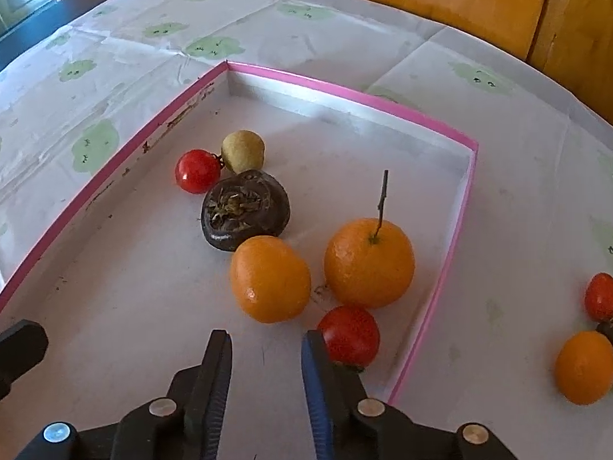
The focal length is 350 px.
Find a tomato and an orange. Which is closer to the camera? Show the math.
Tomato: at (198, 168), depth ≈ 19.0 cm
Orange: at (268, 277), depth ≈ 14.3 cm
Depths: 14.3 < 19.0
Closer to the camera: orange
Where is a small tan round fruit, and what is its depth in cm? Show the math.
Location: (243, 147)
Edges: (221, 155), (264, 147)
Apparent size = √((264 − 221)² + (155 − 147)²) = 44 px
Real size ≈ 2.5 cm
Depth = focal length × real size ÷ apparent size = 350 × 2.5 ÷ 44 = 19.9 cm
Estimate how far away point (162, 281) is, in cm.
17.9
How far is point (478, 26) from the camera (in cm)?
29.9
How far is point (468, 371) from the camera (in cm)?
14.5
